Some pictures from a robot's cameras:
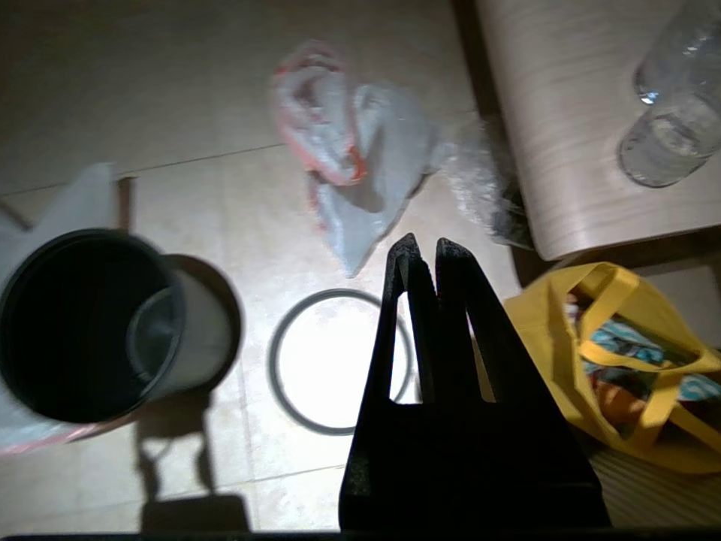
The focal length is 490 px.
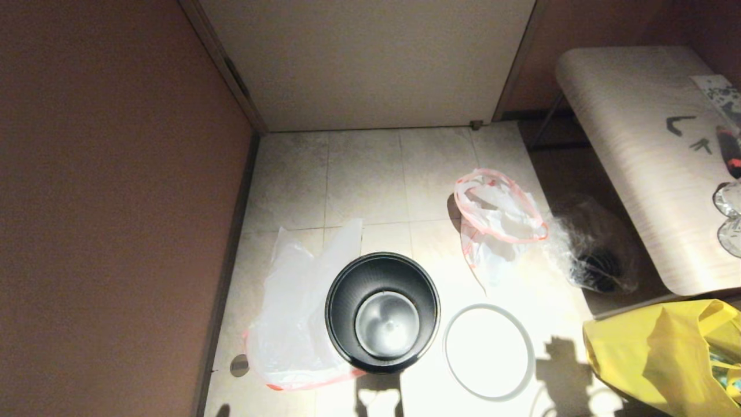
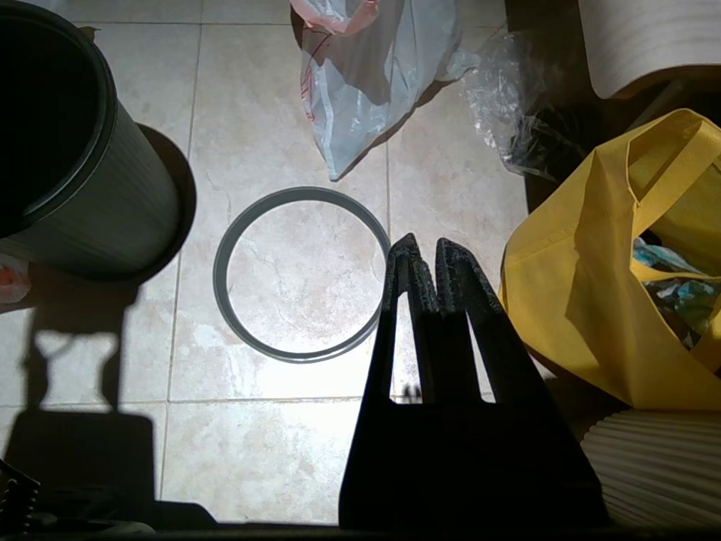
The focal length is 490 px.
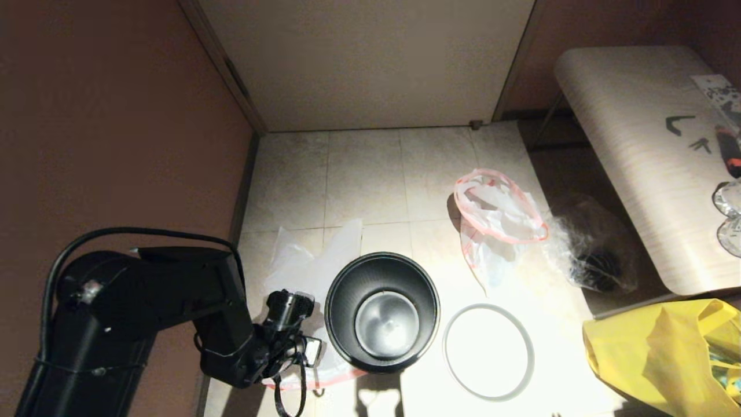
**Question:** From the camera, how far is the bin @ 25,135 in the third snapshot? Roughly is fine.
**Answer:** 652 mm

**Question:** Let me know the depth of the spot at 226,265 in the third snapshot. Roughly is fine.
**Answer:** 712 mm

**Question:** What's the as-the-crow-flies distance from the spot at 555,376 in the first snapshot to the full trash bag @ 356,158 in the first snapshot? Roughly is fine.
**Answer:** 431 mm

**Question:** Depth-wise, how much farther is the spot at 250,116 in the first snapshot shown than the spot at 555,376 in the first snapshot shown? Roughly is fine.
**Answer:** 279 mm

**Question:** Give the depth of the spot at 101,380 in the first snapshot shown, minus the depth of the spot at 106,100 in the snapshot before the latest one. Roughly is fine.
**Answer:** 303 mm

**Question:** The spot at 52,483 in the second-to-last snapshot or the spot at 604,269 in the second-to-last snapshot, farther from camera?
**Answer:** the spot at 52,483 in the second-to-last snapshot

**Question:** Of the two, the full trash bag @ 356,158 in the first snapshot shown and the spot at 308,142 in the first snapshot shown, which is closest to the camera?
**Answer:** the full trash bag @ 356,158 in the first snapshot shown

